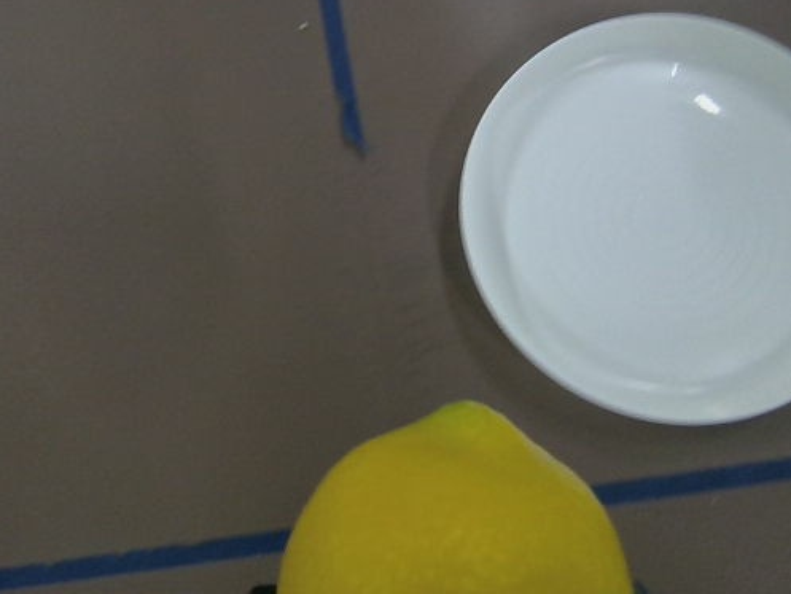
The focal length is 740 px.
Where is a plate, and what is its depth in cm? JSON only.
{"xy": [678, 226], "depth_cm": 33.5}
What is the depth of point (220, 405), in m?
0.34
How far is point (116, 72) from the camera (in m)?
0.36
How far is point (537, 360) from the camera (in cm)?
32.1
